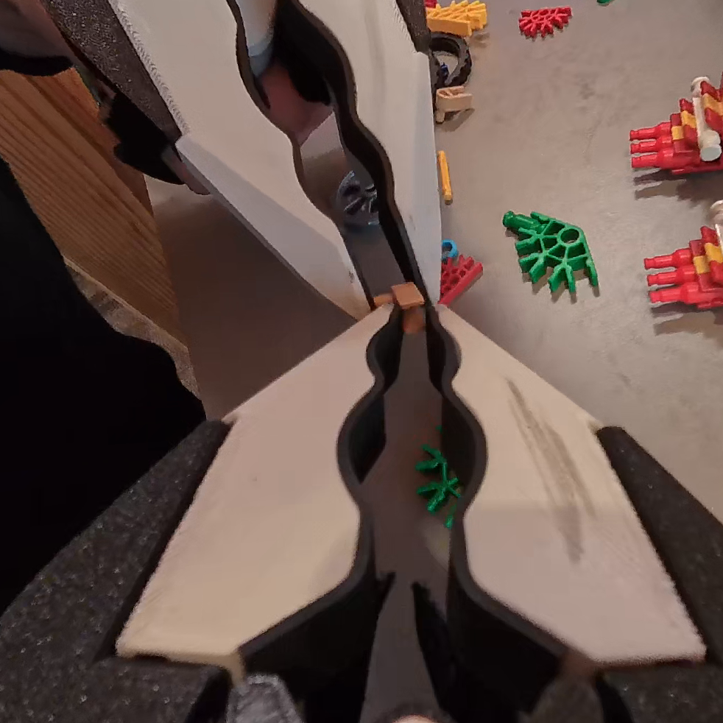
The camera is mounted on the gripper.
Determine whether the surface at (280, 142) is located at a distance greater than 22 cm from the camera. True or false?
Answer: False.
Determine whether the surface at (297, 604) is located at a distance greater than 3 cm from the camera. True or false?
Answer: True.
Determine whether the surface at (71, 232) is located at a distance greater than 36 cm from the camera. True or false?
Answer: True.
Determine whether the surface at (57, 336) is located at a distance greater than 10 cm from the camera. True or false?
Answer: True.
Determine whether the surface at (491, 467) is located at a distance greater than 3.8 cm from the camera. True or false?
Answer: True.
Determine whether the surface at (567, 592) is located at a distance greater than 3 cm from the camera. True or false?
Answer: True.
